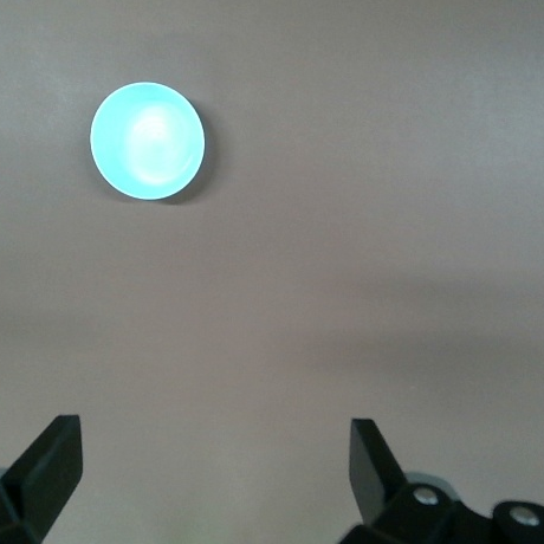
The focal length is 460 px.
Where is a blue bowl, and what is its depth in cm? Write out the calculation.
Pixel: (148, 142)
Edge pixels: (93, 118), (201, 164)
Size in pixels = √((201 - 93)² + (164 - 118)²) = 117 px
True size ≈ 12.1 cm
Distance = focal length · true size / size in pixels = 460 · 12.1 / 117 = 47.6 cm
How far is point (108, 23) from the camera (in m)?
0.49
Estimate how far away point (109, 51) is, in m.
0.50
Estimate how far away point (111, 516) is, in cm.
61.2
